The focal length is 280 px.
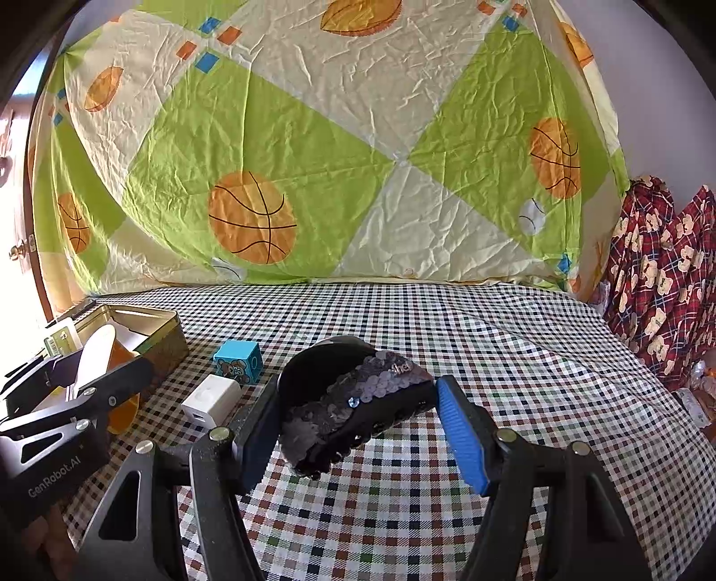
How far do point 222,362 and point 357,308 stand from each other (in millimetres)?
208

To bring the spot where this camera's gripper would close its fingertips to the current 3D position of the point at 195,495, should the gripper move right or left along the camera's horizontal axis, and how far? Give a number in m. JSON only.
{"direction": "left", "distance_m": 0.041}

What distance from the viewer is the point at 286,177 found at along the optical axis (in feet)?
1.231

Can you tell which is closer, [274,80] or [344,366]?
[344,366]

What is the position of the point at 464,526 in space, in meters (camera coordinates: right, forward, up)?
(0.063, 0.119, -0.134)

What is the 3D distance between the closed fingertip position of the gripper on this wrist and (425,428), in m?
0.104

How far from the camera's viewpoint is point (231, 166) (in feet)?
1.178

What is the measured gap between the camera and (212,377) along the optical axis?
0.220 meters

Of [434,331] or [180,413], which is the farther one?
[434,331]

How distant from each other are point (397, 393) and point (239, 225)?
1.319ft

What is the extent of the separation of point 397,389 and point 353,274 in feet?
1.189

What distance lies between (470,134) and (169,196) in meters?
0.518

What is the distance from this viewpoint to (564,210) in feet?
1.266

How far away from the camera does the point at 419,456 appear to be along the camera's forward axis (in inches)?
6.89

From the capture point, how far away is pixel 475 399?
0.225 metres

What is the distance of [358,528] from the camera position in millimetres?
124

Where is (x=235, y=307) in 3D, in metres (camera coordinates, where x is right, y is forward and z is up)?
(-0.197, 0.400, 0.001)

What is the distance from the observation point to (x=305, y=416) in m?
0.098

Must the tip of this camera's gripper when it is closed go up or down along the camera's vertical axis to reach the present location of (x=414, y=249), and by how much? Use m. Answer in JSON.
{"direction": "up", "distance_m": 0.132}

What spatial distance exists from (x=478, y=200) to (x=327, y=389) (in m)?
0.412

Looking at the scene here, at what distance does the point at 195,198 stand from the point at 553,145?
0.638 meters

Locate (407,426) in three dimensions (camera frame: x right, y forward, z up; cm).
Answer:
(3.6, 20.3, -9.4)

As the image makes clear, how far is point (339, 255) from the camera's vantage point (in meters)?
0.434

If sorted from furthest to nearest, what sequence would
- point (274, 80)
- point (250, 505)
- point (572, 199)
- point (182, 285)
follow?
1. point (182, 285)
2. point (572, 199)
3. point (274, 80)
4. point (250, 505)

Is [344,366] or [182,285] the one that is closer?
[344,366]

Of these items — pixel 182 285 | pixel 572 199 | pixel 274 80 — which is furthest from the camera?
pixel 182 285

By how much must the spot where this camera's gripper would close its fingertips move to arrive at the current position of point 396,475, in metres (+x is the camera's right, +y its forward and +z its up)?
(0.023, 0.032, -0.078)
